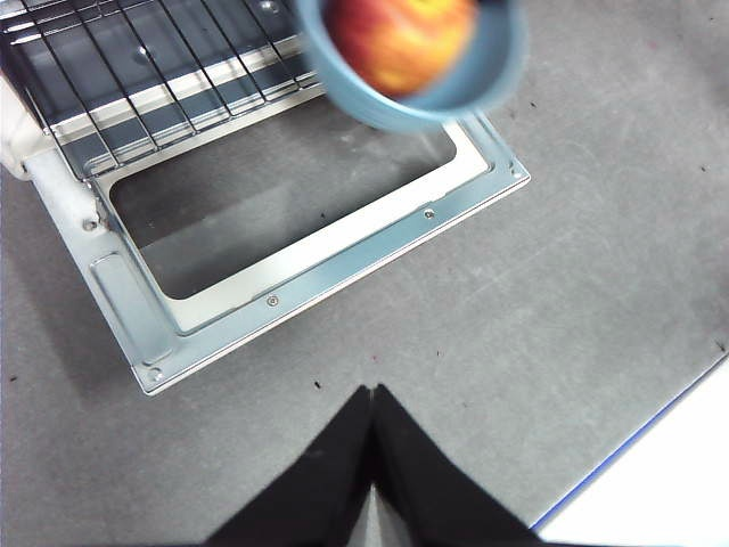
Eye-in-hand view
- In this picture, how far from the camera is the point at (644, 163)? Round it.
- About 46 cm.
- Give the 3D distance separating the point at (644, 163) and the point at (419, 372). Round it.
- About 28 cm.
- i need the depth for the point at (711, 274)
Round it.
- About 44 cm.
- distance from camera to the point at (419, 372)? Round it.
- About 36 cm.
